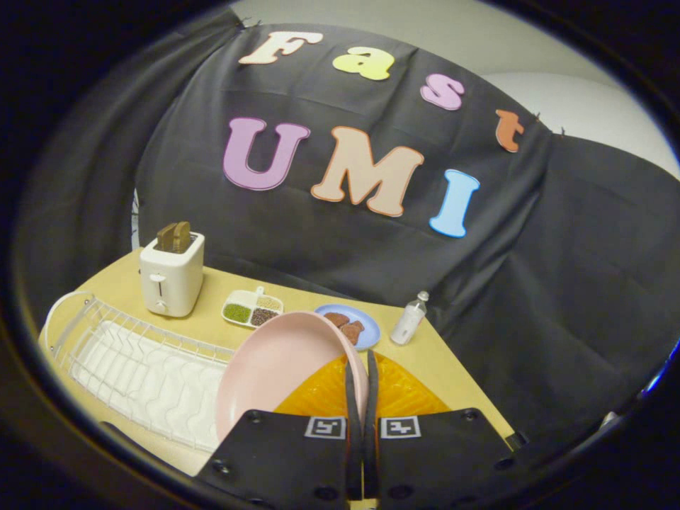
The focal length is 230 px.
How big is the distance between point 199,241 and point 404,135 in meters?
0.82

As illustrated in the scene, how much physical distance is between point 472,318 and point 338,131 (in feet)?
3.85

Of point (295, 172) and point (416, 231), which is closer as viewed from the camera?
point (295, 172)

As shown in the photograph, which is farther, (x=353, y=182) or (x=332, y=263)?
(x=332, y=263)

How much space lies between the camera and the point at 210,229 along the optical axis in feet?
2.71

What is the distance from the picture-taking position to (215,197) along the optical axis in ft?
2.58

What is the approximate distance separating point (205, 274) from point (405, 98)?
1076 mm

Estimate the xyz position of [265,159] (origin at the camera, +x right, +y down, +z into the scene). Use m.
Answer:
(-0.282, -0.402, 0.760)

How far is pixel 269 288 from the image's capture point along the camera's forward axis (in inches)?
30.14

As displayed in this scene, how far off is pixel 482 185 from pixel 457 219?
22.8 centimetres

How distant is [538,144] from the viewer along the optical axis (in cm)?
73.6

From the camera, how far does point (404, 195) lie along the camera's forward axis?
842 mm

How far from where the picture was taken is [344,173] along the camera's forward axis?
803 mm

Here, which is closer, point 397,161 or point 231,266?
point 397,161

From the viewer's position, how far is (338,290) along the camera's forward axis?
0.95 meters

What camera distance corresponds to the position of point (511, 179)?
2.724 feet

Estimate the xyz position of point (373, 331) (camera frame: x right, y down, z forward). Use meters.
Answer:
(0.097, 0.260, 0.651)

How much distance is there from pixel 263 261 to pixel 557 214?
4.426 feet

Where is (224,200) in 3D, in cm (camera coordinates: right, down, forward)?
(-44.6, -24.3, 79.4)

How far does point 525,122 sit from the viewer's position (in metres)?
0.71

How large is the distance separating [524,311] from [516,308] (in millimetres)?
47
